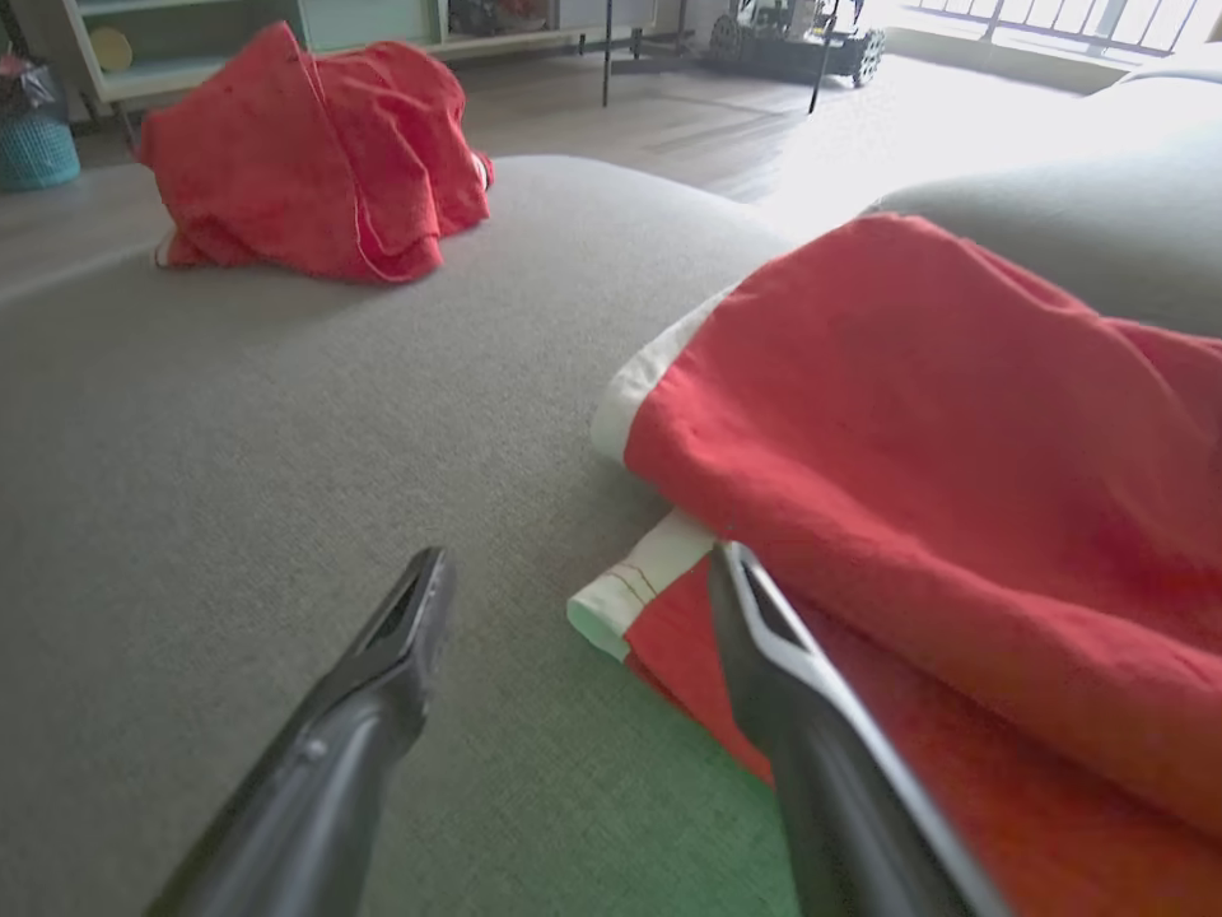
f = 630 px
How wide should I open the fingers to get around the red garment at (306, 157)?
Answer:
Maybe 16.3 centimeters.
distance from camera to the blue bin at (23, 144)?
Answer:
Somewhere near 138.7 centimeters.
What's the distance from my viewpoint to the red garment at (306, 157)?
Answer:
About 30.7 centimeters from the camera.
